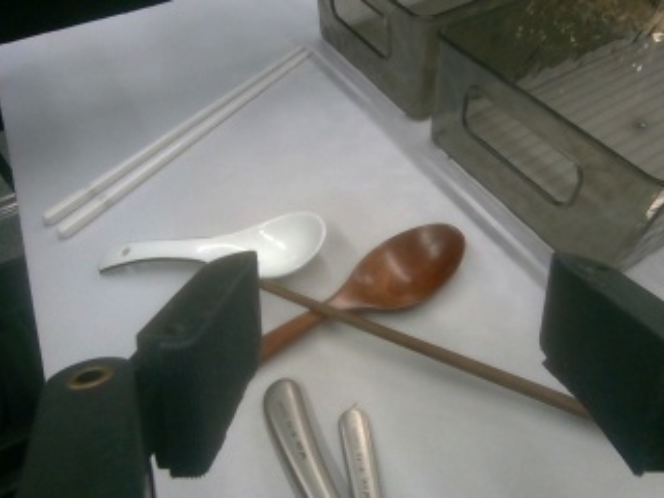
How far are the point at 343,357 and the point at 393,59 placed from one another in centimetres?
20.8

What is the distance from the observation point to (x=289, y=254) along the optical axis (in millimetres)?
246

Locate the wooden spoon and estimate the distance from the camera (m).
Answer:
[389,274], 0.227 m

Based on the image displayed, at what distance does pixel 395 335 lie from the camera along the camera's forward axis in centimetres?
21.4

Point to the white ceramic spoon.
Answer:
(223, 247)

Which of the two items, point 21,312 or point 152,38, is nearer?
point 21,312

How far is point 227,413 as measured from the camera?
7.8cm

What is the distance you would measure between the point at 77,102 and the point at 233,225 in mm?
198

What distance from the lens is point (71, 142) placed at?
13.52 inches

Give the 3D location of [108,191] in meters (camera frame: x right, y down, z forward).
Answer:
(-0.146, -0.038, 0.306)

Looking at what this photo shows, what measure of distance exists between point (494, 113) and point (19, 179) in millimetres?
318

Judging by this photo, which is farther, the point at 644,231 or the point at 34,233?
the point at 34,233

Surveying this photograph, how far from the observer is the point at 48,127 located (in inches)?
14.01

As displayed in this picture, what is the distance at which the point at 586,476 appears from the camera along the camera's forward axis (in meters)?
0.179

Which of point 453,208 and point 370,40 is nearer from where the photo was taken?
point 453,208

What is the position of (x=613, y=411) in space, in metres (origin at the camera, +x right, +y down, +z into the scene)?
(0.048, 0.028, 0.074)

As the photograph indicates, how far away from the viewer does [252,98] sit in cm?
35.7

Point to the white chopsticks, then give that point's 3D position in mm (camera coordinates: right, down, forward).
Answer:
(171, 142), at (-116, -77, 334)

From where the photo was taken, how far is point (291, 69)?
14.84 inches

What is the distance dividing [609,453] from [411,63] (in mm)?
244
